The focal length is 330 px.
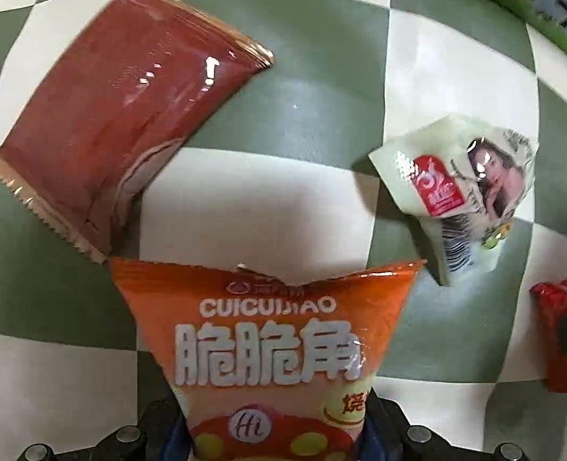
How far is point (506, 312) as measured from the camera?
0.103 meters

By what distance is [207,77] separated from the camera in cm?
9.2

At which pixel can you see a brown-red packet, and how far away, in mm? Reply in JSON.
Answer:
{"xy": [125, 111], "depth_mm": 89}

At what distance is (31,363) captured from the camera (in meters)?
0.092

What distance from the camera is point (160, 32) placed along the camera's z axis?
9.0cm

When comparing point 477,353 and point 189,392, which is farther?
point 477,353

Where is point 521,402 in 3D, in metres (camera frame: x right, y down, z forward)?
(0.112, 0.073, 0.104)

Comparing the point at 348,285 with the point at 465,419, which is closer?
the point at 348,285

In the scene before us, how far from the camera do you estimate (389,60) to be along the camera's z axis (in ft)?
0.325

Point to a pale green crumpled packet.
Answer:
[459,185]

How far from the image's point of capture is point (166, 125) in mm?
91

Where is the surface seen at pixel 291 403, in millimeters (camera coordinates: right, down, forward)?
(2, 43, 72)

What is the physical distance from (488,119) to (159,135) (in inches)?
4.57

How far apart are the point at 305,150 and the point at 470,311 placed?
0.081 m

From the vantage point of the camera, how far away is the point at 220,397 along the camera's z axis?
0.239 feet

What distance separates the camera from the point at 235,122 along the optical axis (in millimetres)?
97

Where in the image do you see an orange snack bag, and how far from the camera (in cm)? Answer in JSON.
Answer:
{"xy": [268, 350], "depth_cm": 7.3}

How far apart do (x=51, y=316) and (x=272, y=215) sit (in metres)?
0.088

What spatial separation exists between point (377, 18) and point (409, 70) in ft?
0.077
